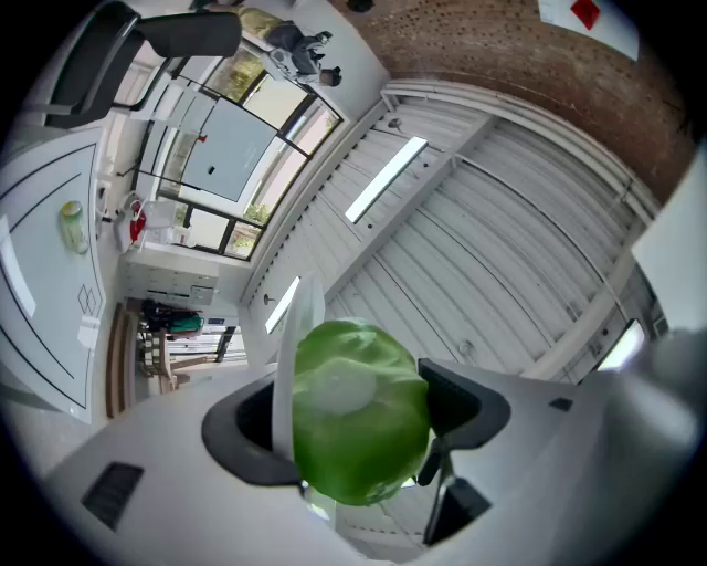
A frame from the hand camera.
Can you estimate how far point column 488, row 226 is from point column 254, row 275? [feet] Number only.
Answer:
12
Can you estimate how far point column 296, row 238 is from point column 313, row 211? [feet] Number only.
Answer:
2
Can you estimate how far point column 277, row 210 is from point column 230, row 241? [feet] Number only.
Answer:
3
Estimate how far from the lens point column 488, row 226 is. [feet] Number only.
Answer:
4
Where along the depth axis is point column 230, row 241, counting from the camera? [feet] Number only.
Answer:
8
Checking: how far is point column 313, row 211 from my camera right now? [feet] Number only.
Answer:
9
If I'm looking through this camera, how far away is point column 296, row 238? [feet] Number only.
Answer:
9
